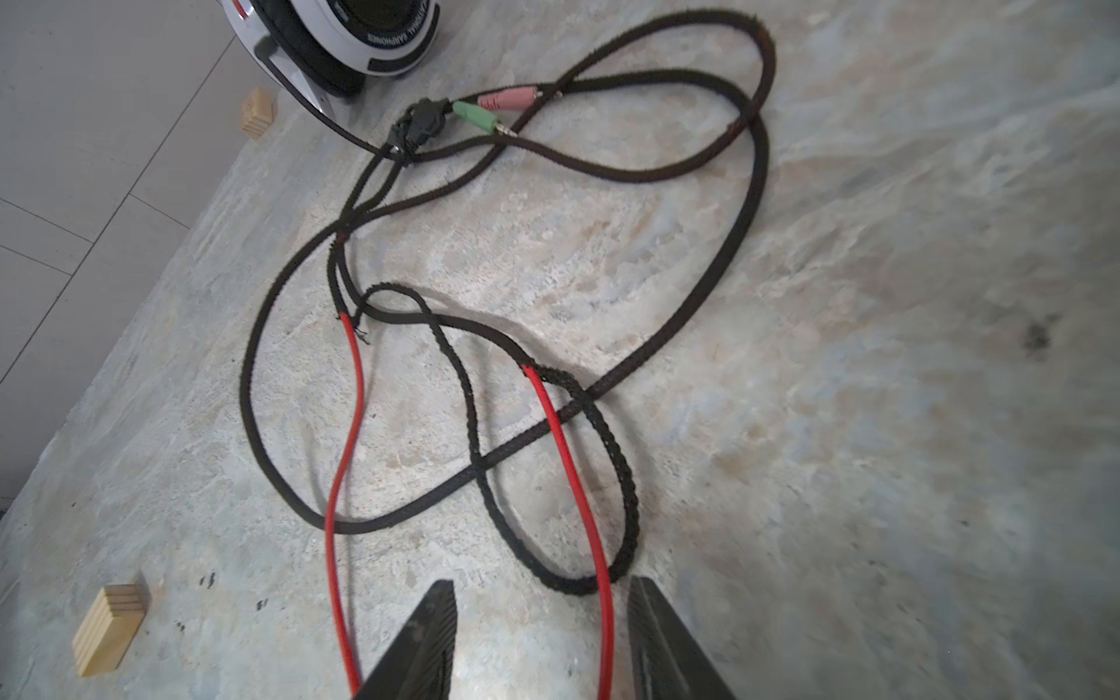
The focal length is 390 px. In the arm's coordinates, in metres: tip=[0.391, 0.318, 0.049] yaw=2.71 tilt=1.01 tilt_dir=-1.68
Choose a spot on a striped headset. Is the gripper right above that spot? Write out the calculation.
Striped headset: pixel (388, 30)
Where the gripper would land: (576, 599)
Gap right in the picture: about -0.096 m
Gap up in the picture: about 0.308 m
Picture right, in the arm's axes = (cos(yaw), sin(yaw)) = (cos(2.71), sin(2.71)) = (-0.908, 0.418)
Picture up, in the arm's axes = (-sin(yaw), cos(yaw)) = (-0.418, -0.908)
Move = gap right * picture right + gap up * picture up = -0.096 * (-0.908, 0.418) + 0.308 * (-0.418, -0.908) = (-0.042, -0.320) m
Target = tip + move = (0.391, 0.318) + (-0.042, -0.320) = (0.349, -0.002) m
Length of the move = sqrt((-0.042)^2 + (-0.320)^2) = 0.323 m
Lined up (within 0.02 m)? 0.323 >= 0.02, so no
